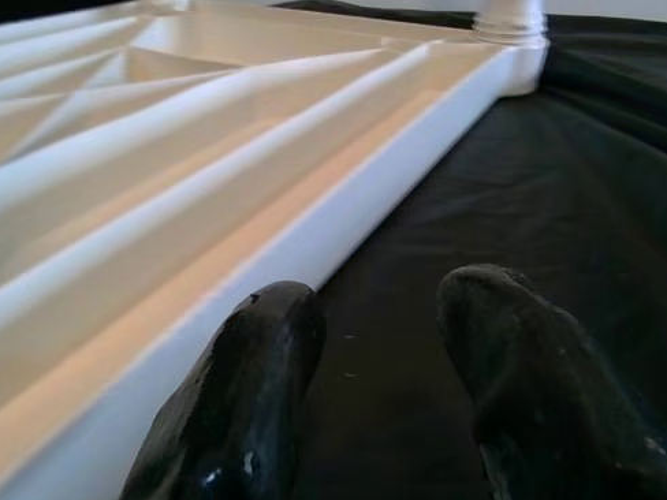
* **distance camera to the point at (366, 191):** 19.3 cm
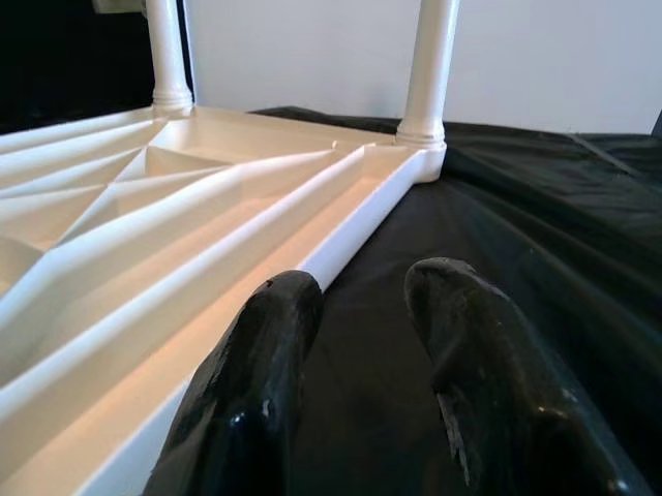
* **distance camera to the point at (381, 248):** 27.5 cm
